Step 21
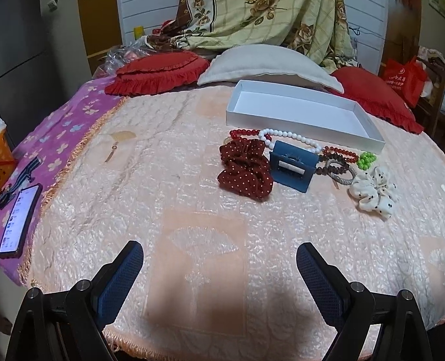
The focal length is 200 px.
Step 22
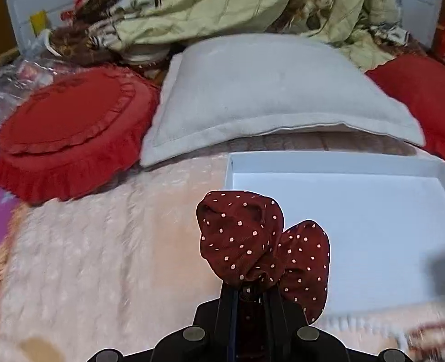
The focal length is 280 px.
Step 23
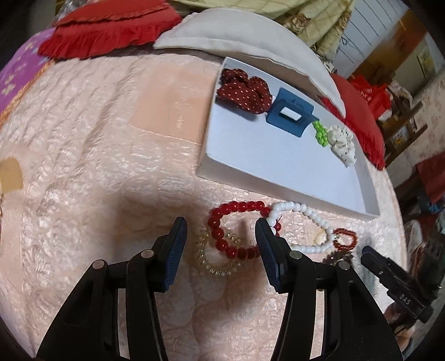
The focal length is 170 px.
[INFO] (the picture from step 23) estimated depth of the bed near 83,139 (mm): 123
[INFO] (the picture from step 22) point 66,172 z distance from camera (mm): 355
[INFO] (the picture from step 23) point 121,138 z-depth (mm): 138
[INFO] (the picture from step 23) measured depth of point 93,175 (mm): 115
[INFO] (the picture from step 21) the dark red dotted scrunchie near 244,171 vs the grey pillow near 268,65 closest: dark red dotted scrunchie
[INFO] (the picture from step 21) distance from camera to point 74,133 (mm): 417
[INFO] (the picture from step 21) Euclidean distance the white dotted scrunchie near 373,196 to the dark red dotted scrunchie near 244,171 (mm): 184
